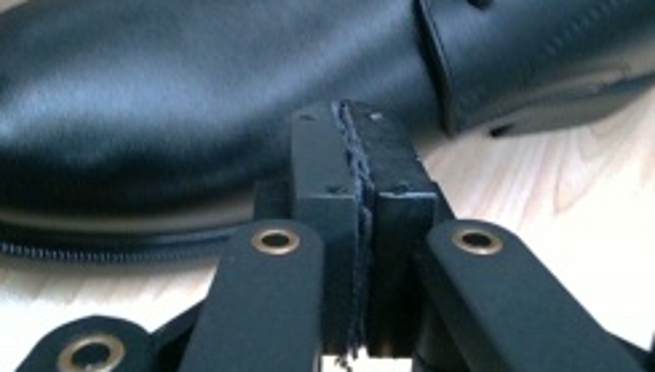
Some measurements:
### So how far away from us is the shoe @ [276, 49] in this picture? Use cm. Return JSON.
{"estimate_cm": 14.0}

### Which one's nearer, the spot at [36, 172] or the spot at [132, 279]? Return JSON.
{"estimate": "spot at [36, 172]"}

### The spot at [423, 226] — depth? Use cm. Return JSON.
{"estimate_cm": 8.4}

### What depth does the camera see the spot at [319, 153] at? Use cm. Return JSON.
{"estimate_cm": 9.4}

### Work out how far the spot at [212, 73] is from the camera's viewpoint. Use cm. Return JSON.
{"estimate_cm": 13.8}

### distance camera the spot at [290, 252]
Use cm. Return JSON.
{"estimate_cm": 7.3}

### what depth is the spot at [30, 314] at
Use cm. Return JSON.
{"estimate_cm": 15.2}

